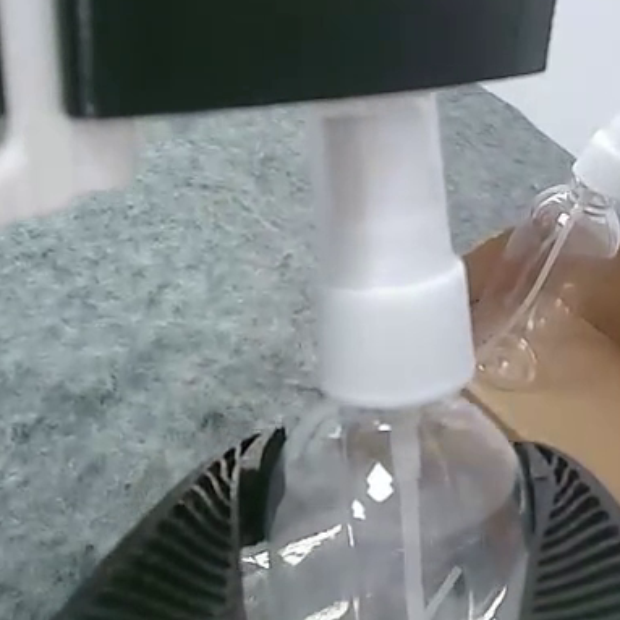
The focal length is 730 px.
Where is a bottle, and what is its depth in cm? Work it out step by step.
Pixel: (572, 225)
Edge pixels: (541, 193), (619, 243)
Span in pixels = sqrt((619 - 541)^2 + (243 - 193)^2) = 93 px
Real span ≈ 3.9 cm
Distance from the camera = focal length * real span / span in pixels = 730 * 3.9 / 93 = 30.6 cm
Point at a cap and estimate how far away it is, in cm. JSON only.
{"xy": [395, 335], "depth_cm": 8.8}
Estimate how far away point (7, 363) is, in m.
0.284
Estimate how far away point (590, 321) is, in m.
0.388
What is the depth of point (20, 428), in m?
0.266
